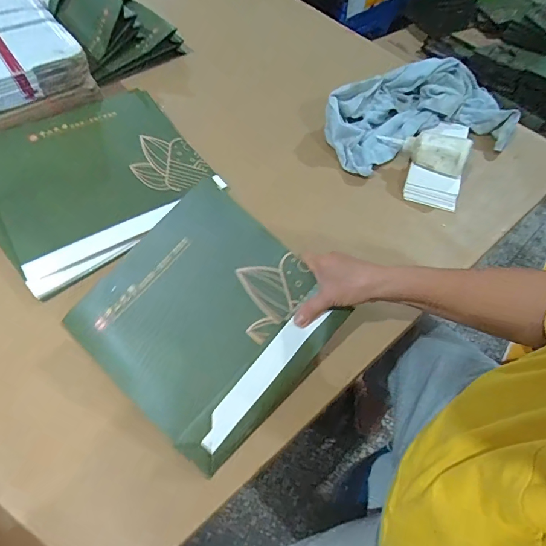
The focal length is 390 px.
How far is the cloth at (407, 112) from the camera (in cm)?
79.2
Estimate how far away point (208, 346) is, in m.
0.48
